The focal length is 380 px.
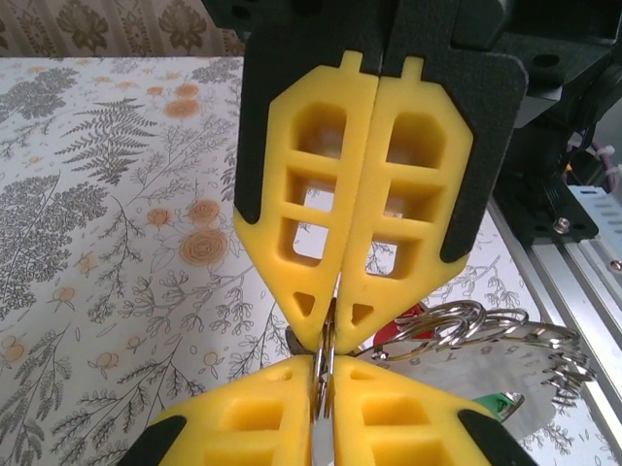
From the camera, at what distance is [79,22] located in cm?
53.9

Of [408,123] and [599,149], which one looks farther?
[599,149]

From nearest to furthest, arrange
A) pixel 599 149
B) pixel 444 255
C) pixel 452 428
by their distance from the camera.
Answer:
pixel 452 428, pixel 444 255, pixel 599 149

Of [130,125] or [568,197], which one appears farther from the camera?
[130,125]

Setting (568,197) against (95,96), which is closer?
(568,197)

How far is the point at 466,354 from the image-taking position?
0.102m

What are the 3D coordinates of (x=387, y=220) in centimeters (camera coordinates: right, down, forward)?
(1.5, -0.3, 7.9)

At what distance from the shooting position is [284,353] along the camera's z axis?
255 mm

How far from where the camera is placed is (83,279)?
28.8 cm

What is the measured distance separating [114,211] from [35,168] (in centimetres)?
11.2

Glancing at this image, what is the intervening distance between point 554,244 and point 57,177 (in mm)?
463

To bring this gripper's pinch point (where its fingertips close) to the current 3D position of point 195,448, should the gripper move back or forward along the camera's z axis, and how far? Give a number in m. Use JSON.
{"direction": "back", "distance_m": 0.038}

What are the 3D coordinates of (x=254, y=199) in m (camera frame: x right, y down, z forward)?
(-0.013, -0.007, 0.082)

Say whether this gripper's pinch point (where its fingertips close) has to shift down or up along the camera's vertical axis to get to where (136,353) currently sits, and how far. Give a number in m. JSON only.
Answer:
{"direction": "down", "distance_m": 0.046}

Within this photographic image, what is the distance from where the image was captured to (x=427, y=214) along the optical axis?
0.082 m

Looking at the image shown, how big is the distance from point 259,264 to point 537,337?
0.247ft

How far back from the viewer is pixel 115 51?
57.3 centimetres

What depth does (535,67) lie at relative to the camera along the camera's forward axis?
96mm

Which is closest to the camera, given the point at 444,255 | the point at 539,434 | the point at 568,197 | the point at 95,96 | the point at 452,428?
the point at 452,428

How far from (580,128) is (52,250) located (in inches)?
17.44

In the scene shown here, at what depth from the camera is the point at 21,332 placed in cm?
25.8

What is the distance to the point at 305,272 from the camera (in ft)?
0.283

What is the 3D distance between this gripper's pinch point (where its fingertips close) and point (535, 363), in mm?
61

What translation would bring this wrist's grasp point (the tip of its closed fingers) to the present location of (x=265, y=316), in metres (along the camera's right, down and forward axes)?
(-0.037, 0.026, 0.178)

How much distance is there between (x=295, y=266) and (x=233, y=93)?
43.6 cm

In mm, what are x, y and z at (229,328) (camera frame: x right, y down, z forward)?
(-59, 67, 266)

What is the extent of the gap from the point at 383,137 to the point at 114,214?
0.321 metres
